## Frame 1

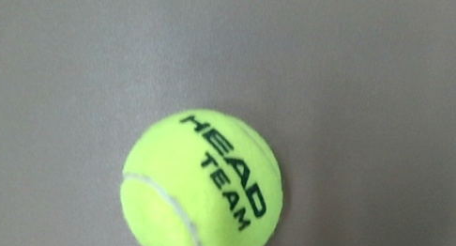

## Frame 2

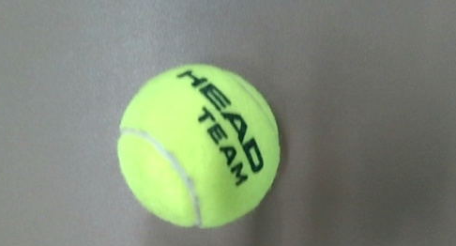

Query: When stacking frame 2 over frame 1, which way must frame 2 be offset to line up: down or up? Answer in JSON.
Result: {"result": "down"}
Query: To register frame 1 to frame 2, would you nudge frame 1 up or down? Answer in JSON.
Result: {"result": "up"}
